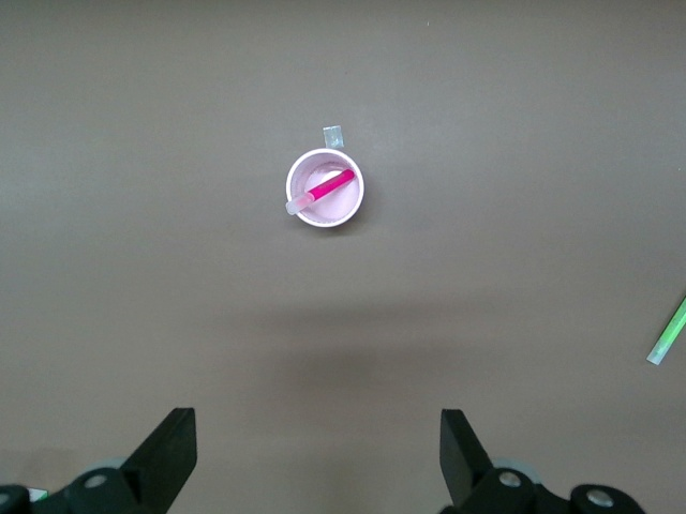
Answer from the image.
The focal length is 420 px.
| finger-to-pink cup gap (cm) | 41.9 |
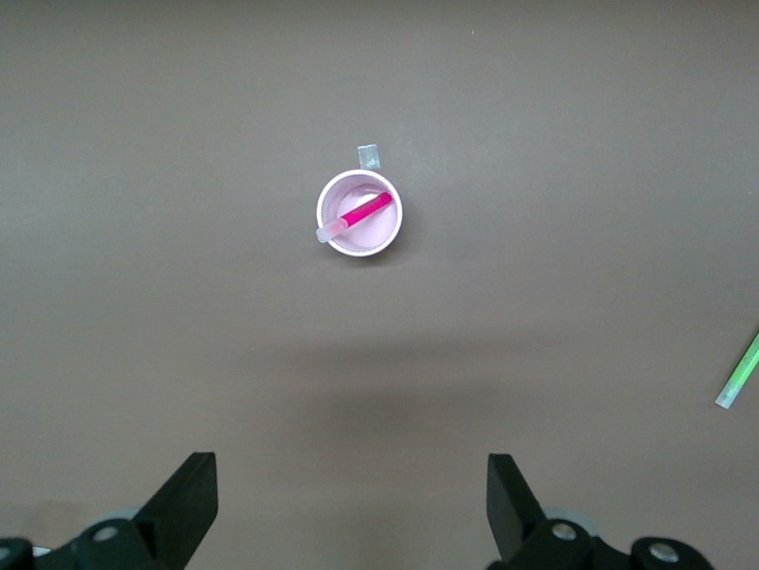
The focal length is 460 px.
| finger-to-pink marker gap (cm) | 34.4 |
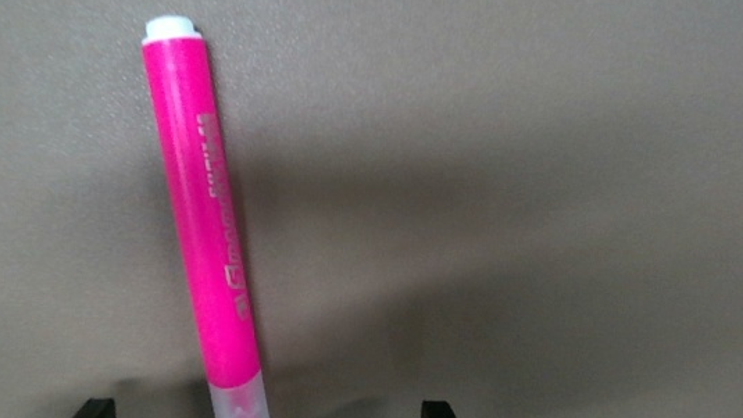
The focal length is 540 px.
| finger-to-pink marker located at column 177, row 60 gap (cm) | 10.7 |
